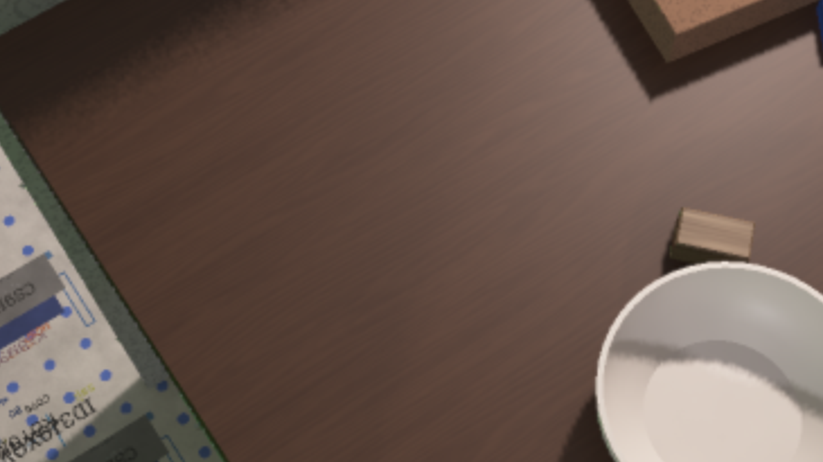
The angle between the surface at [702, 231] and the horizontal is 0 degrees.
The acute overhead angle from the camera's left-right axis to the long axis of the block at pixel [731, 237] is 14 degrees.
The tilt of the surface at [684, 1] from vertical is 90 degrees.
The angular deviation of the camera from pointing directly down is 24 degrees.
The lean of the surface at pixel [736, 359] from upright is 90 degrees.
